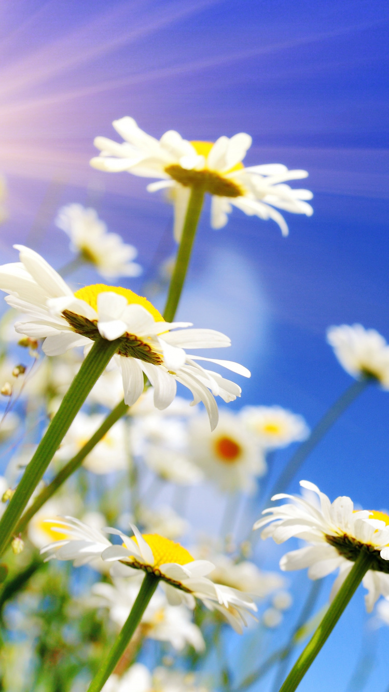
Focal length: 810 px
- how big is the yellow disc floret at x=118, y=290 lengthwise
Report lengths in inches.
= 0.6
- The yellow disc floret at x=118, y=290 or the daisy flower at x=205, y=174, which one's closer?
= yellow disc floret
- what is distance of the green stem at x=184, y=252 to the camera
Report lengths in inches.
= 7.0
